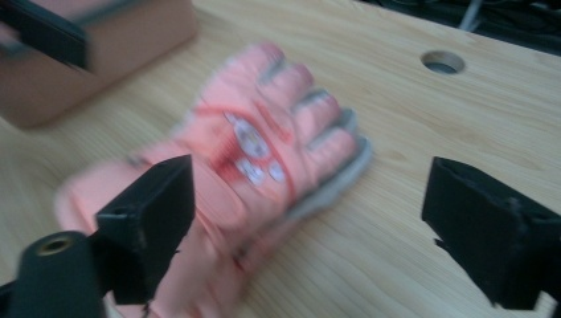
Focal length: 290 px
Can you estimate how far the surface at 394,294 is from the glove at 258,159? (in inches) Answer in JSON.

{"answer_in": 5.0}

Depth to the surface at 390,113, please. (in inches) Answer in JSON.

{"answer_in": 11.6}

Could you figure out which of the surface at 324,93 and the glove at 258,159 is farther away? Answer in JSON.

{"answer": "surface at 324,93"}

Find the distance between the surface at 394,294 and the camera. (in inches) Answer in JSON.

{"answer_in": 7.5}

